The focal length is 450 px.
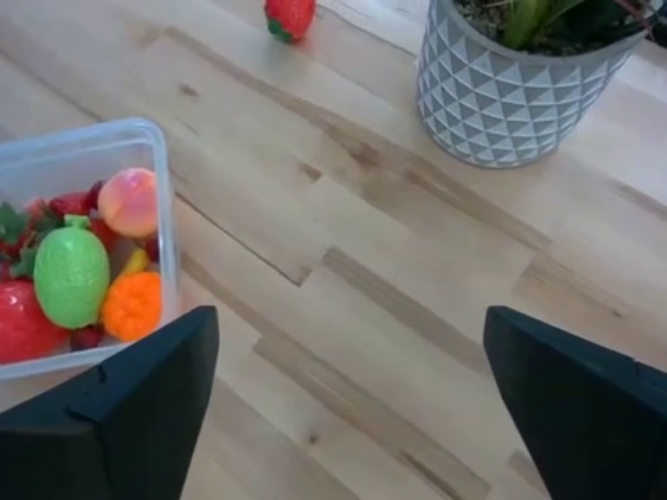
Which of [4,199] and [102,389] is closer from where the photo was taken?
[102,389]

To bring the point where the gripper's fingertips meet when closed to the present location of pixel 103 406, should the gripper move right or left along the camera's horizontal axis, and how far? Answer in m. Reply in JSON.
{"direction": "left", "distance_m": 0.038}

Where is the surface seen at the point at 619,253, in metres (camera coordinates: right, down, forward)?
(0.216, 0.003, 0.344)

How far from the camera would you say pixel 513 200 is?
36.2 centimetres

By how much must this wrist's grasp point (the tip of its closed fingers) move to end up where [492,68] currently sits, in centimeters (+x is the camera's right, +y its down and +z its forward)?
(8.9, -12.8, 16.5)

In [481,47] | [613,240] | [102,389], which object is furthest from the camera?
[613,240]

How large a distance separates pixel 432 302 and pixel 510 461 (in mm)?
117

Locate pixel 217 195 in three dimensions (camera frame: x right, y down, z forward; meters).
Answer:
(-0.097, -0.046, 0.375)

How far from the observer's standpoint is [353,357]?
327 mm

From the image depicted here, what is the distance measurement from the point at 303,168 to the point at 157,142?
118 mm

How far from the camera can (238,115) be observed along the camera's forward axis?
40.0 cm

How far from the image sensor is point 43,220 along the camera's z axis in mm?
336

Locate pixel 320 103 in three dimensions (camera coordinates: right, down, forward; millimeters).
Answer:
(-12, -130, 400)

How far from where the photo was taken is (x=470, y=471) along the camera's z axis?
300mm

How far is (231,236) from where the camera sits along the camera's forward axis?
0.362 m

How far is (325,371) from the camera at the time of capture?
1.065 feet

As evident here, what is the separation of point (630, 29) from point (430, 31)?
0.387ft

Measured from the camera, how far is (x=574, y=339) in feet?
0.287

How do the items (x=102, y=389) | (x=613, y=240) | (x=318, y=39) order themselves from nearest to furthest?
(x=102, y=389) → (x=613, y=240) → (x=318, y=39)

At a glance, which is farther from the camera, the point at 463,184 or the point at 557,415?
the point at 463,184

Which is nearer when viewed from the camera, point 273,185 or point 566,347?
point 566,347

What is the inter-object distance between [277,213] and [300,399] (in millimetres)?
146

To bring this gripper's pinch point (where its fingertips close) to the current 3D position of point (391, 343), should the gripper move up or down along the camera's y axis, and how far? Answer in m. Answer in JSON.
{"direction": "down", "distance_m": 0.050}

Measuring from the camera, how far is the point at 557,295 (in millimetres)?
336

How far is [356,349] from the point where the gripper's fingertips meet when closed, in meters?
0.226

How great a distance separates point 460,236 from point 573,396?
285 mm

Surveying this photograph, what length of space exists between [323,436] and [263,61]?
0.329 meters
